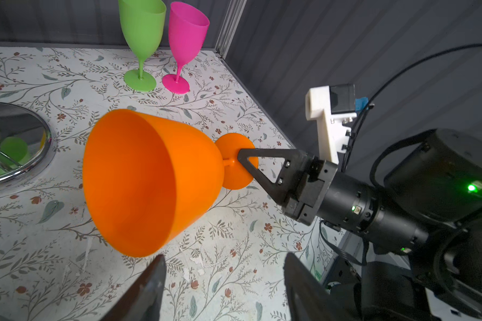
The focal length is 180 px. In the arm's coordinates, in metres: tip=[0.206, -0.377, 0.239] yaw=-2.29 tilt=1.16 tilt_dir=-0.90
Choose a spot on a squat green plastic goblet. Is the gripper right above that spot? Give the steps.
Squat green plastic goblet: pixel (141, 14)
Spot straight below the gripper: (165, 295)
Error right in the picture ~ -0.130 m
Error up in the picture ~ 0.366 m
Picture right, in the arm's axes = (cos(yaw), sin(yaw)) = (cos(-2.29), sin(-2.29)) = (-0.659, -0.752)
Picture up, in the arm's axes = (-sin(yaw), cos(yaw)) = (0.752, -0.659)
Move = error right * picture right + error up * picture up = -0.130 * (-0.659, -0.752) + 0.366 * (0.752, -0.659) = (0.361, -0.143) m
New position = tip + move = (0.206, -0.377) + (0.361, -0.143) = (0.567, -0.520) m
Distance to move = sqrt(0.361**2 + (-0.143)**2) = 0.388 m
Lined up (within 0.02 m)? 0.388 >= 0.02, so no
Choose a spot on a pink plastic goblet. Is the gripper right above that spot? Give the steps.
Pink plastic goblet: pixel (189, 30)
Spot straight below the gripper: (165, 295)
Error right in the picture ~ -0.048 m, after correcting for the viewing angle (in raw pixels, the point is right of the landing spot)
Error up in the picture ~ 0.404 m
Picture right, in the arm's axes = (cos(yaw), sin(yaw)) = (cos(-2.29), sin(-2.29)) = (-0.659, -0.752)
Picture up, in the arm's axes = (-sin(yaw), cos(yaw)) = (0.752, -0.659)
Move = error right * picture right + error up * picture up = -0.048 * (-0.659, -0.752) + 0.404 * (0.752, -0.659) = (0.335, -0.230) m
New position = tip + move = (0.206, -0.377) + (0.335, -0.230) = (0.541, -0.607) m
Distance to move = sqrt(0.335**2 + (-0.230)**2) = 0.406 m
Lined up (within 0.02 m)? 0.406 >= 0.02, so no
